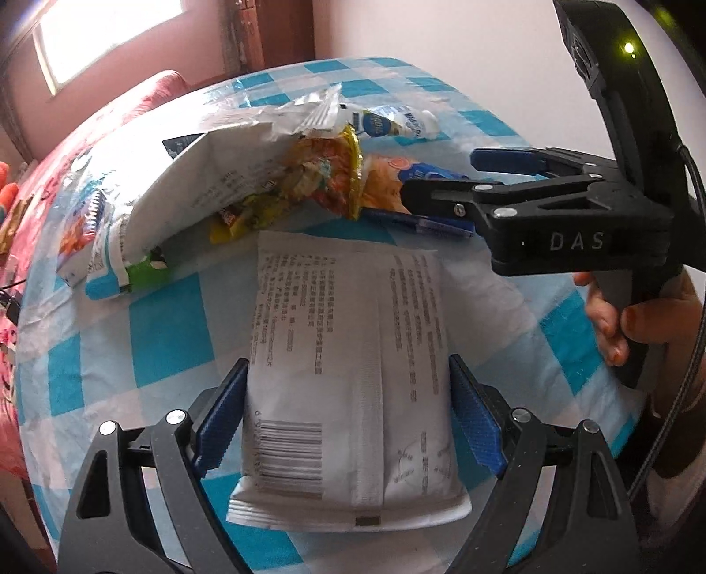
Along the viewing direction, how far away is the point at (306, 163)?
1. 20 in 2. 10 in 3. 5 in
3.
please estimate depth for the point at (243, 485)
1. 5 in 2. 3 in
2.
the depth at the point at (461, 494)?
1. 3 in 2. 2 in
1.
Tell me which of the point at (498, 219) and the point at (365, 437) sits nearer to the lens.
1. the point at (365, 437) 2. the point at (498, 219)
2.
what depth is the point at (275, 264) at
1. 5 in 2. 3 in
1.
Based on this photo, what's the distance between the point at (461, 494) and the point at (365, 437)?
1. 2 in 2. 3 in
1.
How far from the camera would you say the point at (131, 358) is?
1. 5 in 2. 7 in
1.
